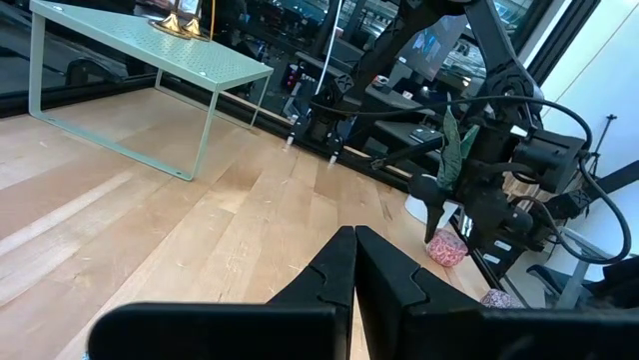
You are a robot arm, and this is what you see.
Compute the depth of the point at (299, 185) in camera coordinates.
Answer:
55.9 centimetres
The point at (145, 160) is less than 70 centimetres from camera, true? Reply YES or NO.
Answer:
YES
Identify the one closer to the camera: the point at (37, 105) or the point at (383, 205).
Answer:
the point at (37, 105)
How much distance separates the camera from the point at (43, 338)?
Answer:
20.0 centimetres
